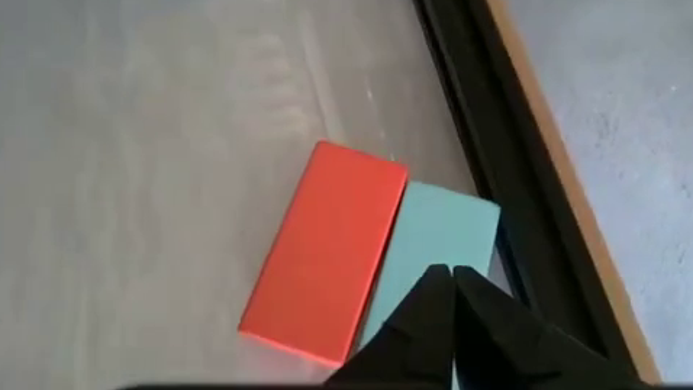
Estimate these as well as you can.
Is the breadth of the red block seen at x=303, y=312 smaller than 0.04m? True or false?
True

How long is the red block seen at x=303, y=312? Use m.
Approx. 0.059m

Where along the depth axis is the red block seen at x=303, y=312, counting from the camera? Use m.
Approx. 0.124m

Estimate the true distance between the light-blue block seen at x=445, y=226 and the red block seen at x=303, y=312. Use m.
Approx. 0.046m

